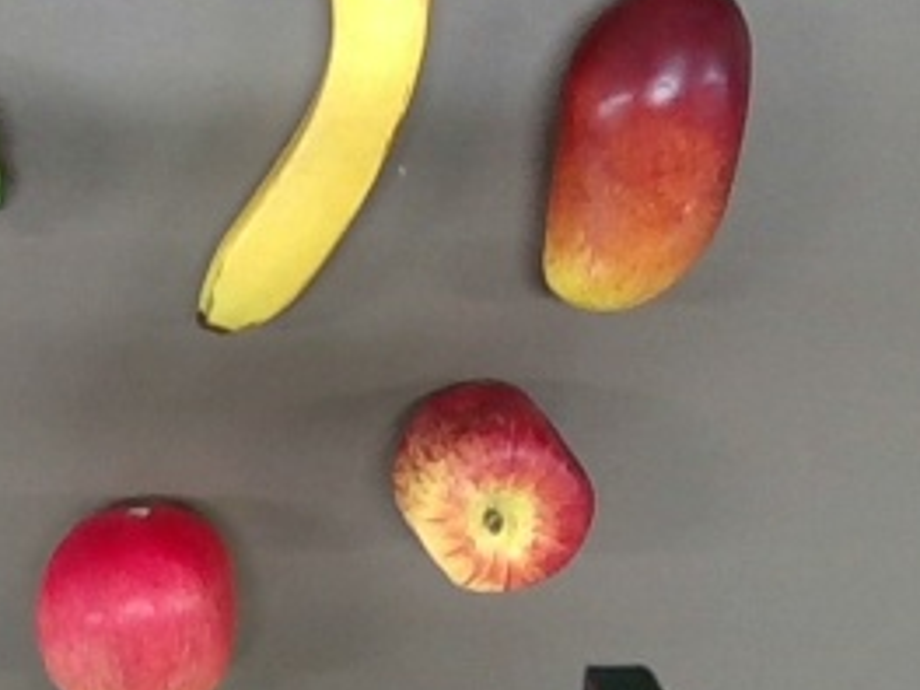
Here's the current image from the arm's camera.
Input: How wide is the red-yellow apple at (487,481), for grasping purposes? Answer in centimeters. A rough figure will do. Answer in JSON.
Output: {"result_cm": 6}
